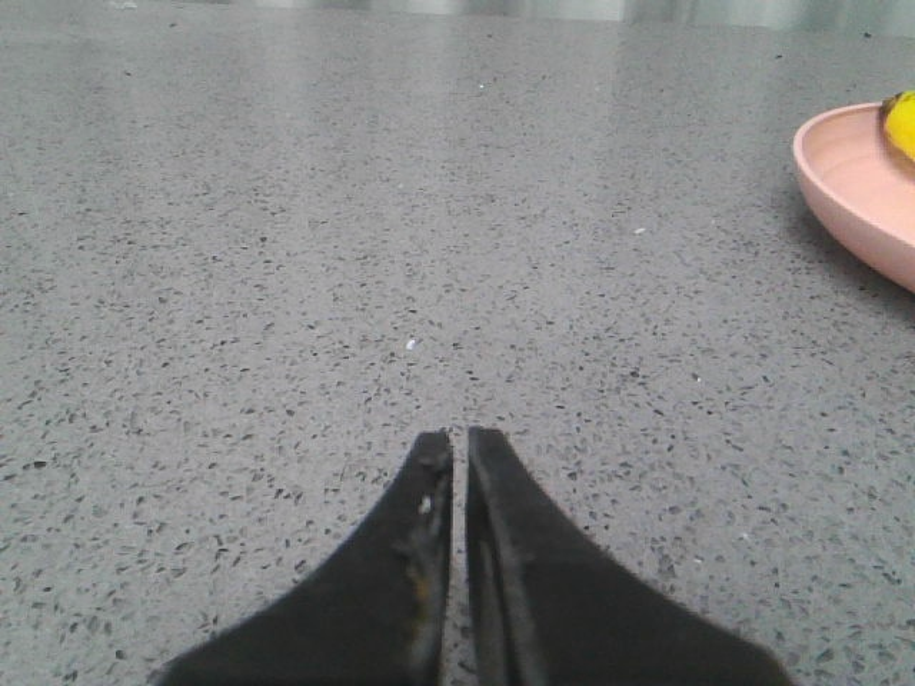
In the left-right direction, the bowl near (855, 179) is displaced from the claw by 18.2 cm to the right.
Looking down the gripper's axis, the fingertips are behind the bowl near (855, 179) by 22.1 cm.
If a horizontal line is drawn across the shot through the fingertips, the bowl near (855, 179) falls above it.
